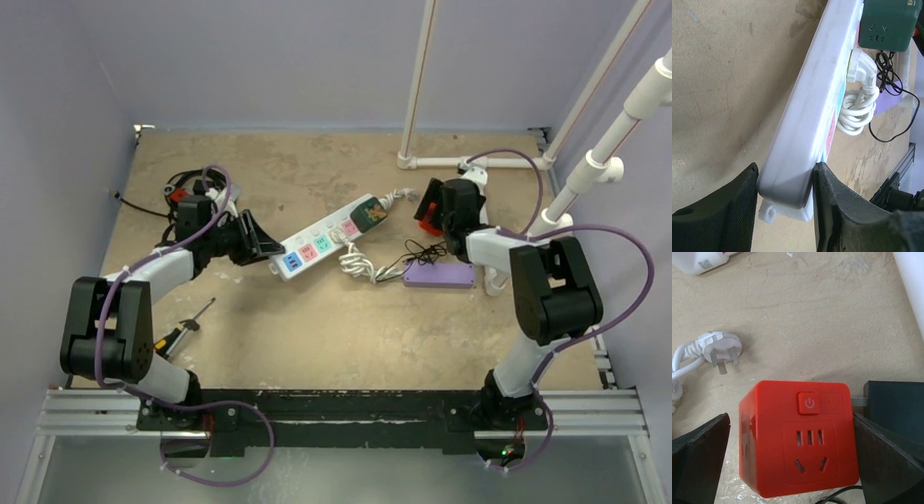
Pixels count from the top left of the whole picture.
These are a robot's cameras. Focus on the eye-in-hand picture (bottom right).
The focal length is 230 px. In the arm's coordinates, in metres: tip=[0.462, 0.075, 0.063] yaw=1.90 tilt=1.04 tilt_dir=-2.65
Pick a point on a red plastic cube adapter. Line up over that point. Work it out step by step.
Red plastic cube adapter: pixel (799, 446)
Where the gripper would land: (789, 421)
Gap right in the image ≈ 0.012 m
Gap up in the image ≈ -0.014 m
Image right, in the arm's axes = (cos(yaw), sin(yaw)) = (cos(1.90), sin(1.90)) = (-0.323, 0.946)
Image up, in the arm's axes = (-sin(yaw), cos(yaw)) = (-0.946, -0.323)
Move = gap right · image right + gap up · image up = 0.012 · (-0.323, 0.946) + (-0.014) · (-0.946, -0.323) = (0.009, 0.016) m
Goal = tip + move = (0.462, 0.075) + (0.009, 0.016) = (0.471, 0.091) m
Length of the move = √(0.009² + 0.016²) = 0.018 m
Already lined up (within 0.02 m)? 0.018 < 0.02, so yes
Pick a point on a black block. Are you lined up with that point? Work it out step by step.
Black block: pixel (901, 409)
Where the gripper would land: (789, 421)
Gap right in the image ≈ 0.071 m
Gap up in the image ≈ 0.007 m
Image right, in the arm's axes = (cos(yaw), sin(yaw)) = (cos(1.90), sin(1.90)) = (-0.323, 0.946)
Image up, in the arm's axes = (-sin(yaw), cos(yaw)) = (-0.946, -0.323)
Move = gap right · image right + gap up · image up = 0.071 · (-0.323, 0.946) + 0.007 · (-0.946, -0.323) = (-0.030, 0.065) m
Goal = tip + move = (0.462, 0.075) + (-0.030, 0.065) = (0.432, 0.140) m
Length of the move = √((-0.030)² + 0.065²) = 0.072 m
Lined up (within 0.02 m)? 0.072 ≥ 0.02, so no
